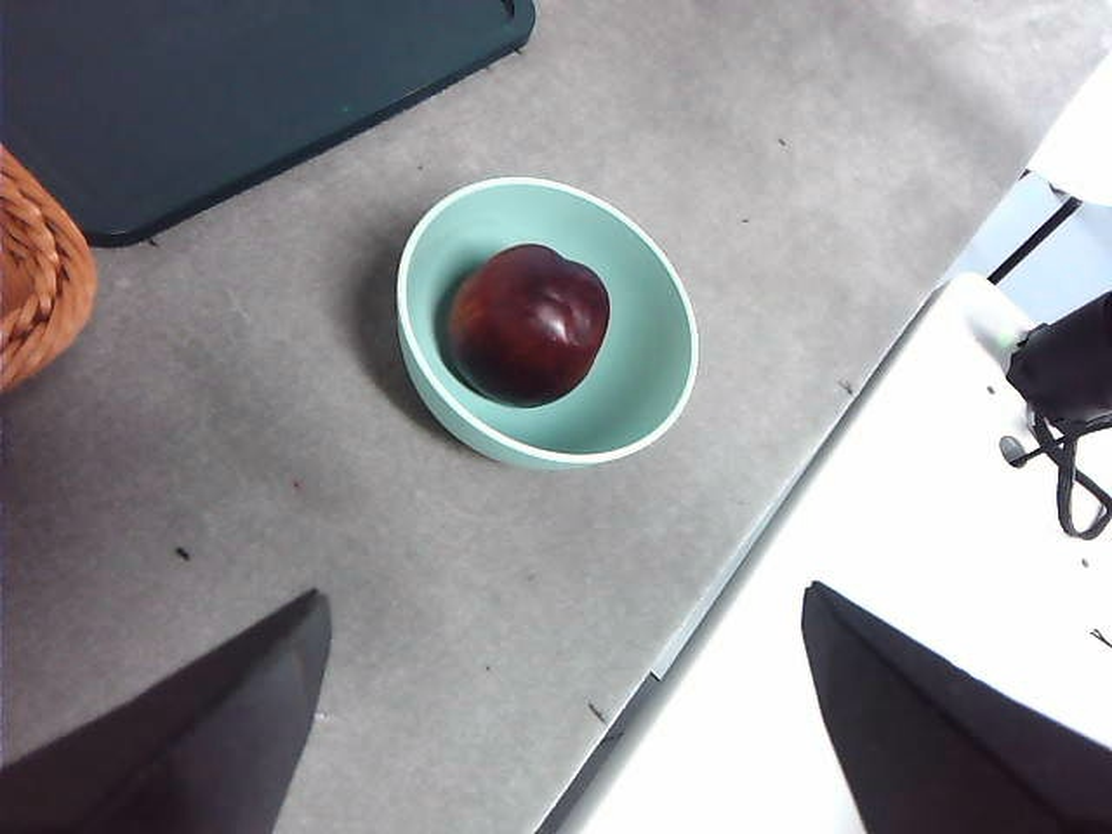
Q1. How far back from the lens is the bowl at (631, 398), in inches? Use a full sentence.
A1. In camera coordinates, the bowl at (631, 398) has a depth of 12.8 in.

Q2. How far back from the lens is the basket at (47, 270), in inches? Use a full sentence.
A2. In camera coordinates, the basket at (47, 270) has a depth of 8.8 in.

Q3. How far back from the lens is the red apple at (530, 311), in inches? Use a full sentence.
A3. In camera coordinates, the red apple at (530, 311) has a depth of 11.3 in.

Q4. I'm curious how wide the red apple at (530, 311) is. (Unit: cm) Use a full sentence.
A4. The width across the red apple at (530, 311) works out to 5.7 cm.

